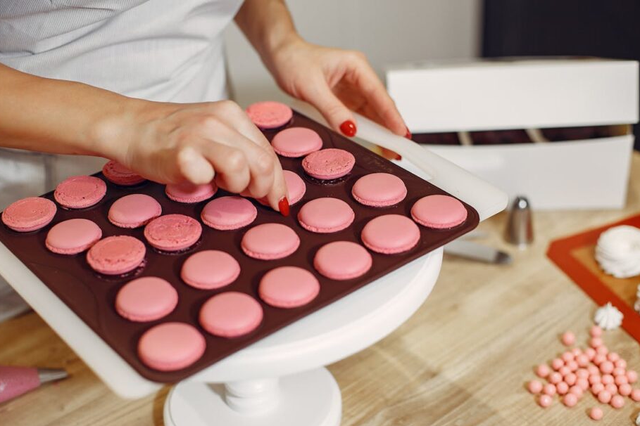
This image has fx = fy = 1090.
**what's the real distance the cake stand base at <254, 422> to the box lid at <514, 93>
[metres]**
Close to 0.414 metres.

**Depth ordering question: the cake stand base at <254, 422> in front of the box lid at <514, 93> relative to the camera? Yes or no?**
Yes

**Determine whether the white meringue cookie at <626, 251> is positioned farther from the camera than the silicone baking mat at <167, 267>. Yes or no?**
Yes

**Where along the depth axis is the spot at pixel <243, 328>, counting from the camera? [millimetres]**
The camera is 659 millimetres from the spot at pixel <243, 328>.

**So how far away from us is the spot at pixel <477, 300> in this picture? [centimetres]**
Depth: 92.3 centimetres.

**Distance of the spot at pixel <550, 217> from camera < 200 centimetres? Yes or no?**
Yes

